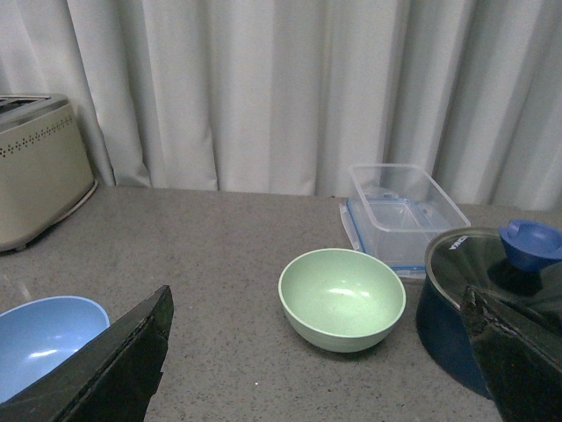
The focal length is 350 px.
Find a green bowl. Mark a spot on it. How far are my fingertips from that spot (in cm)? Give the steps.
Where the fingertips would meet: at (308, 294), depth ~ 10.0 cm
Green bowl: at (342, 296), depth ~ 42.9 cm
Ahead = object depth - fingertip depth = 42.9 - 10.0 = 32.9 cm
Right of the fingertips ~ 6.8 cm
Down from the fingertips ~ 7.7 cm
Distance = sqrt(ahead**2 + right**2 + down**2) = sqrt(32.9**2 + 6.8**2 + 7.7**2) = 34.5 cm
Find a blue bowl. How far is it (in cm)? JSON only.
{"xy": [44, 330], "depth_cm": 36.3}
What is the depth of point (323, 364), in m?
0.361
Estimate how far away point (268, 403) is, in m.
0.323
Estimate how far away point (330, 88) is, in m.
0.594
